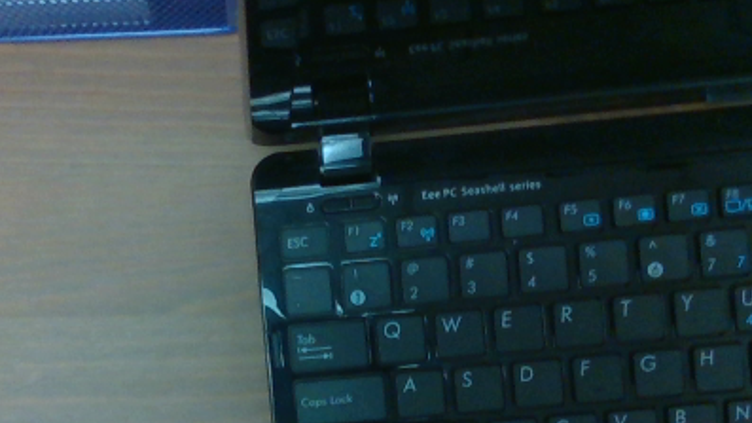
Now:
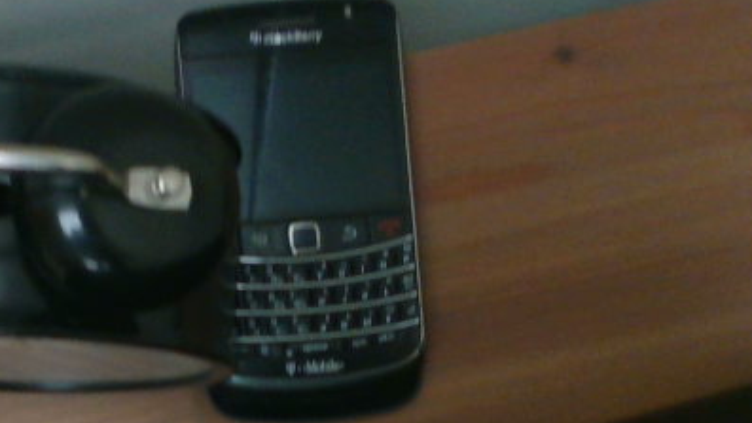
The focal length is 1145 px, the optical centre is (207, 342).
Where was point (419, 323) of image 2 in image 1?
out of view
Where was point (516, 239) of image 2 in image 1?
out of view
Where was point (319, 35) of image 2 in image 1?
out of view
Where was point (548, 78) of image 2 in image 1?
out of view
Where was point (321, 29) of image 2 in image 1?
out of view
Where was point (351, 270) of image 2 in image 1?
out of view
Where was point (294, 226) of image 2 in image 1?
out of view
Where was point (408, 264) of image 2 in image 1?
out of view
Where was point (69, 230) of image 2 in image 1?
out of view
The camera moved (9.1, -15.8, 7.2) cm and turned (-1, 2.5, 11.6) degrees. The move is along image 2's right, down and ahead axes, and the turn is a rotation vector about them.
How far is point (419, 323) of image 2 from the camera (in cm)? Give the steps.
Same point in image 1: out of view, so can't triangulate
Estimated depth ~ 29.0 cm
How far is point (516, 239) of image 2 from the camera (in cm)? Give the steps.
Same point in image 1: out of view, so can't triangulate
Estimated depth ~ 30.0 cm
